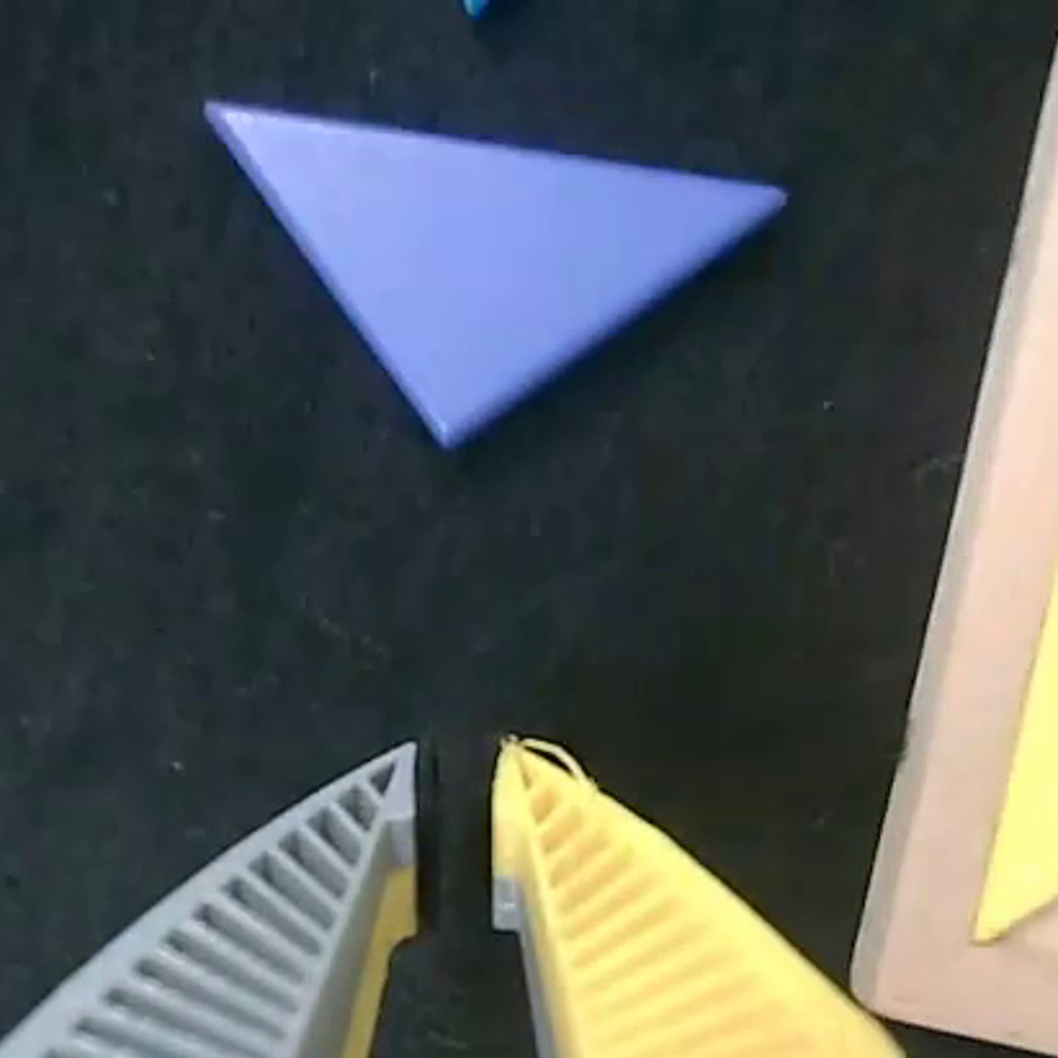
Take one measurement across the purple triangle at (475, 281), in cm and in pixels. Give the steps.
Physical size: about 3.3 cm
Edge pixels: (451, 444), (496, 146)
Size in the image = sqrt((496 - 451)^2 + (444 - 146)^2) = 301 px
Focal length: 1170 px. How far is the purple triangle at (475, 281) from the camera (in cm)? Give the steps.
Distance = focal length * physical size / size in the image = 1170 * 3.3 / 301 = 12.8 cm
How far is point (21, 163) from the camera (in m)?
0.14
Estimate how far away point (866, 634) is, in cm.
13.8
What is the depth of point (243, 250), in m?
0.14
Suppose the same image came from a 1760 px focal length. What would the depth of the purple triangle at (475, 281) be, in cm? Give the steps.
Distance = focal length * physical size / size in the image = 1760 * 3.3 / 301 = 19.3 cm
